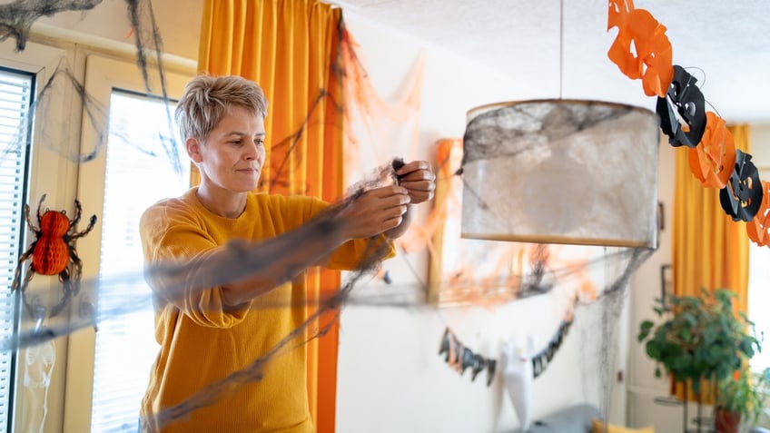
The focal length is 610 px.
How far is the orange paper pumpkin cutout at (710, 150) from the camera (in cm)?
136.6
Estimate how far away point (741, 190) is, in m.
1.52
